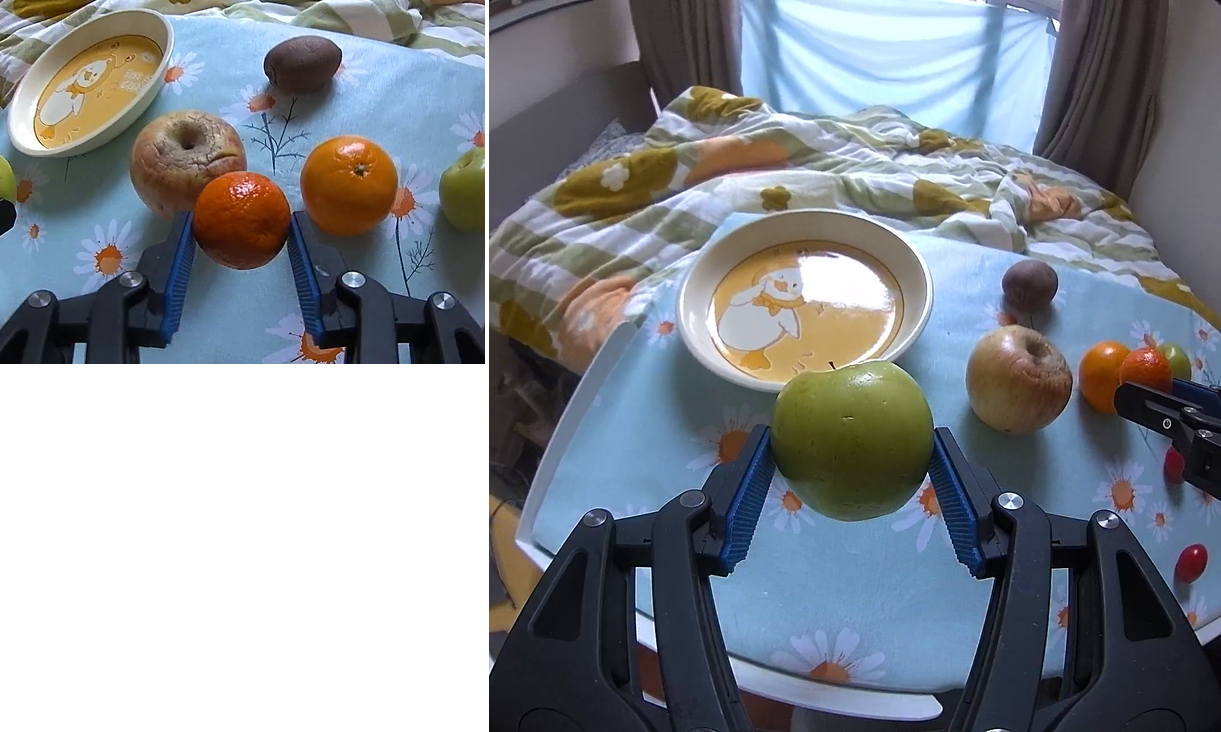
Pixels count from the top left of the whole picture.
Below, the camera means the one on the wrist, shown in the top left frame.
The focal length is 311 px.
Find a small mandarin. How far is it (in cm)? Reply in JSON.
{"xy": [242, 217], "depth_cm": 10.6}
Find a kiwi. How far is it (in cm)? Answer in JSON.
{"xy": [302, 64], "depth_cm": 22.9}
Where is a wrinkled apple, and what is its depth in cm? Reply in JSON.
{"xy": [187, 162], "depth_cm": 16.3}
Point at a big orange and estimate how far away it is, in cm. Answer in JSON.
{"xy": [348, 184], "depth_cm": 15.4}
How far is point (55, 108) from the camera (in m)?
0.30
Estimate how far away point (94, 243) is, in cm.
21.1
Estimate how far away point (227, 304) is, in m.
0.17
